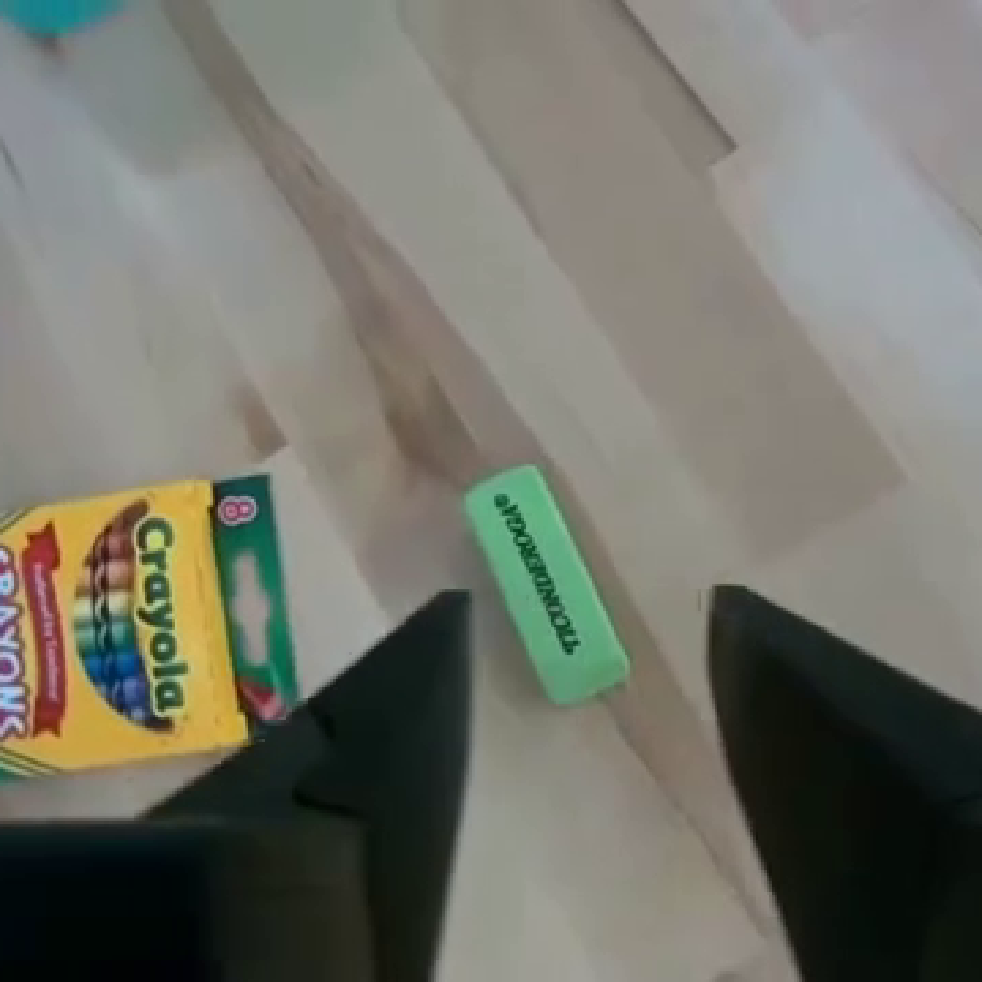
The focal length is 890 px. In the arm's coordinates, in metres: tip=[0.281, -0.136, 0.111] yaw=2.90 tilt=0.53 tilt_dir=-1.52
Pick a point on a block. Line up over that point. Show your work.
Block: pixel (546, 585)
Spot straight below the gripper: (639, 628)
Offset right in the image ≈ -0.022 m
Offset up in the image ≈ 0.010 m
Image right, in the arm's axes = (cos(yaw), sin(yaw)) = (cos(2.90), sin(2.90)) = (-0.971, 0.239)
Image up, in the arm's axes = (-sin(yaw), cos(yaw)) = (-0.239, -0.971)
Move = offset right · image right + offset up · image up = -0.022 · (-0.971, 0.239) + 0.010 · (-0.239, -0.971) = (0.019, -0.015) m
New position = tip + move = (0.281, -0.136) + (0.019, -0.015) = (0.300, -0.151) m
Length of the move = √(0.019² + (-0.015)²) = 0.024 m
Lined up to begin with (within 0.02 m)? 0.024 ≥ 0.02, so no
